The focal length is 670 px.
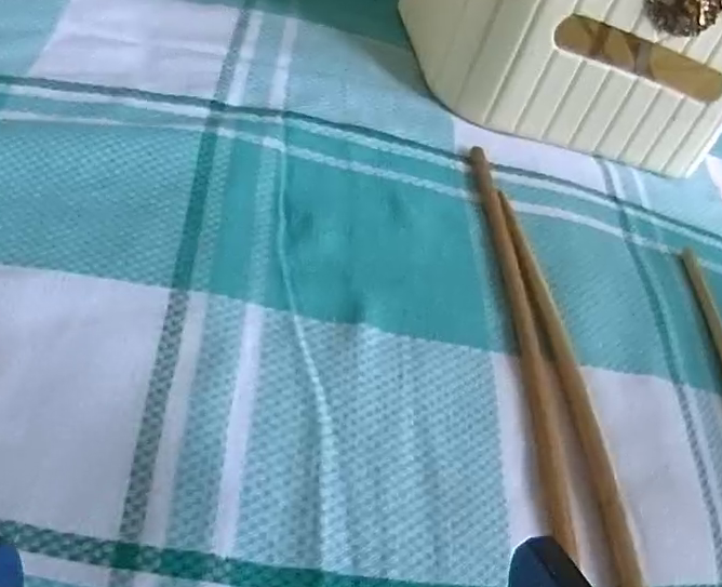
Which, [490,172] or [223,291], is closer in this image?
[223,291]

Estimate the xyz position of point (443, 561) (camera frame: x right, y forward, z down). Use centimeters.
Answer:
(2.2, 15.8, 6.7)

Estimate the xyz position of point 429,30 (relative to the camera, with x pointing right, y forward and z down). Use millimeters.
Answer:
(35, 300, -125)

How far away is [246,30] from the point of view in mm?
292

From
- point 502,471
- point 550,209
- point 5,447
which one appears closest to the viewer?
point 5,447

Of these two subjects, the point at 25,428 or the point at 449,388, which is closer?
the point at 25,428

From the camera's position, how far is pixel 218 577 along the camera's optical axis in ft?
0.456

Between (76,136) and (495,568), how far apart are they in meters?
0.193

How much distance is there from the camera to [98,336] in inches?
6.69

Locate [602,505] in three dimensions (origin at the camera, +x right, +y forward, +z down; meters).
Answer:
(0.073, 0.181, 0.060)

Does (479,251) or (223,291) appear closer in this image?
(223,291)

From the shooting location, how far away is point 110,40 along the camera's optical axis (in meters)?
0.262

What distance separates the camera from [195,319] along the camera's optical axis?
18.2 centimetres

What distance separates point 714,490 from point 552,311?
0.278ft

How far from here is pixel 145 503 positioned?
14.5cm

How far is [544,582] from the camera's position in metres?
0.097

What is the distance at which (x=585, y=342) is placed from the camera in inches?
8.78

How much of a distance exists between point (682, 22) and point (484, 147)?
0.351ft

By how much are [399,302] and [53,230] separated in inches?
4.33

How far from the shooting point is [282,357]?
0.602 ft

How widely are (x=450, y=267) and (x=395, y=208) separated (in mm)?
30

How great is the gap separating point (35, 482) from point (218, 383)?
55 millimetres

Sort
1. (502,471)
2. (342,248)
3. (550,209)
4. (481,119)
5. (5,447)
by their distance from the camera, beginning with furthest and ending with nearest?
(481,119), (550,209), (342,248), (502,471), (5,447)
